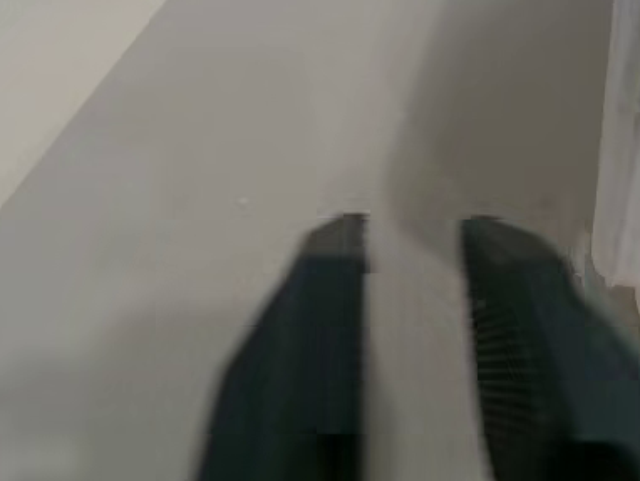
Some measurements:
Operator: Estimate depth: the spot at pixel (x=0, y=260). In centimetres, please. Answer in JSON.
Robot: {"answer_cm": 21.4}
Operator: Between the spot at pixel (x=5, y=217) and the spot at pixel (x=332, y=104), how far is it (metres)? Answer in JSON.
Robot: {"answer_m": 0.115}
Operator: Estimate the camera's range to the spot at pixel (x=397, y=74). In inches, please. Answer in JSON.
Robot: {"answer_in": 8.7}
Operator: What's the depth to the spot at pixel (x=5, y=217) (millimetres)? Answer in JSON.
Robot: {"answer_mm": 226}
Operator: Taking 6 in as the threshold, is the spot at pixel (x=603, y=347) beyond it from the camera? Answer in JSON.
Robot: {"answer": false}
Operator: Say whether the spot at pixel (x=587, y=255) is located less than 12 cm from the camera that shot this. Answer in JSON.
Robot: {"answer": false}
